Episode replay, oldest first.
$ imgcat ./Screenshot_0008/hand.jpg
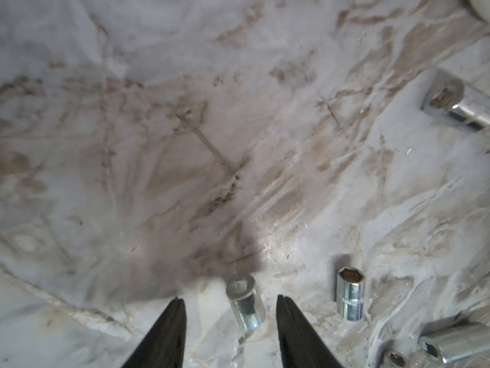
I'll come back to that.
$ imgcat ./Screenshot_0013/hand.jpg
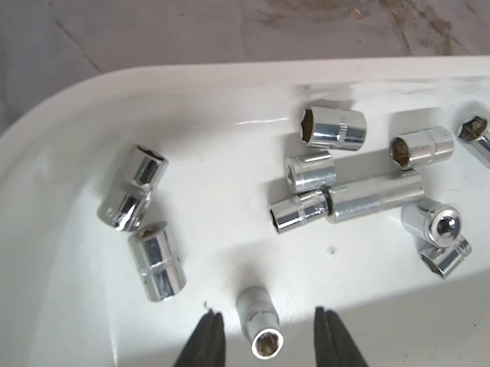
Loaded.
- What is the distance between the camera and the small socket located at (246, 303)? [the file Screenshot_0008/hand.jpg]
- Its depth is about 97 millimeters.
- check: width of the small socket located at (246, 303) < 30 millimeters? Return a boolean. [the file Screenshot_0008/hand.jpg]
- True
